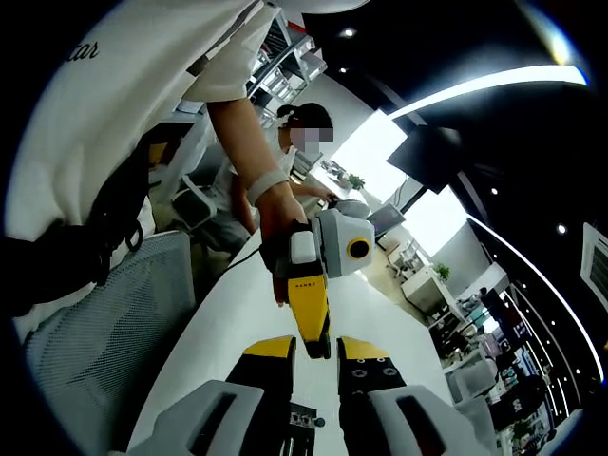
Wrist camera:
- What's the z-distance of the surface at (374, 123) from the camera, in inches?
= 151.9
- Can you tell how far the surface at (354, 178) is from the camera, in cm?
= 325.6
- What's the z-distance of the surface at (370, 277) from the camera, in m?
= 3.414
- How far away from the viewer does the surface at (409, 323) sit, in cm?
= 96.5
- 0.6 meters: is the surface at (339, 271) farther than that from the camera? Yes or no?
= no
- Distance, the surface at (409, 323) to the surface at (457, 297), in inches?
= 224.8
